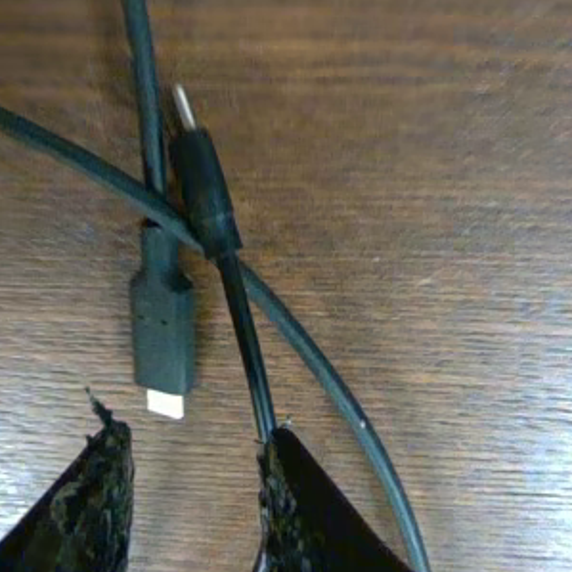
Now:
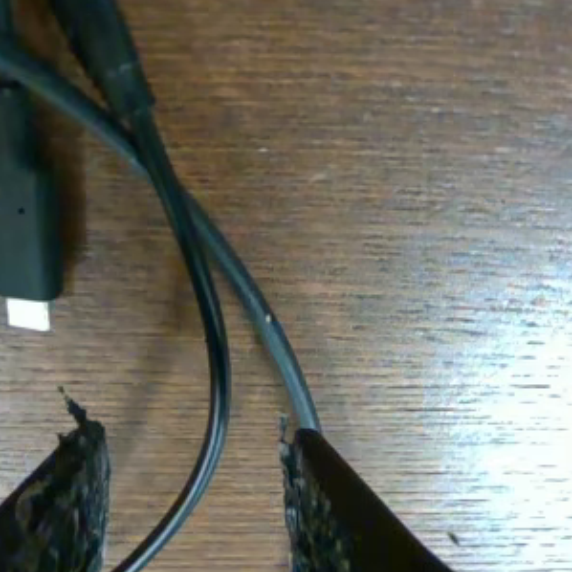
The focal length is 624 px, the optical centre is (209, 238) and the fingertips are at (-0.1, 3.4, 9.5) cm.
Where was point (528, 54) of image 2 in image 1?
out of view
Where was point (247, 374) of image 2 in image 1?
[351, 453]
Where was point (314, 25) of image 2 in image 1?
[420, 158]
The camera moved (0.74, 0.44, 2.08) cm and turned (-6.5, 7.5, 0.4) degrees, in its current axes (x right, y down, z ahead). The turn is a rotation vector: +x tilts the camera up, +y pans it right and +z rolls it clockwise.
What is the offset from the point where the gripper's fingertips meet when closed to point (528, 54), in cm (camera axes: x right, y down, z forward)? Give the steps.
In image 1: out of view, so can't triangulate
Depth by eye ≈ 9.4 cm
Right of the camera = (x − centre x) × depth / focal length = (528 − 209) × 9.4 / 624 = 4.8 cm
Down from the camera = (y − centre y) × depth / focal length = (54 − 238) × 9.4 / 624 = -2.8 cm
Offset = (right, down, depth) − fingertips = (4.8, -2.8, 9.4) − (-0.1, 3.4, 9.5) = (4.9, -6.2, -0.1) cm
Between the fingers? no
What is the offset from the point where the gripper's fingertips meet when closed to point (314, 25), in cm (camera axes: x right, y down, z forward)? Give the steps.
In image 1: (420, 158)
Lens distortion: small
Without the rotation = (420, 158) rotated by (6.5, -7.5, -0.4) degrees = (335, 88)
Shift in y = 88 − 25 = 63 px
Pixels from centre = 88 − 238 = -150 px
Depth = (focal length × move down − pixels from centre × move ahead) / shift = (624 × 0.44 − (-150) × 2.08) / 63 = (274.56 − (-312)) / 63 = 586.56 / 63 = 9.3 cm
Right of the camera = (x − centre x) × depth / focal length = (314 − 209) × 9.3 / 624 = 1.6 cm
Down from the camera = (y − centre y) × depth / focal length = (25 − 238) × 9.3 / 624 = -3.2 cm
Offset = (right, down, depth) − fingertips = (1.6, -3.2, 9.3) − (-0.1, 3.4, 9.5) = (1.7, -6.6, -0.2) cm
Between the fingers? no
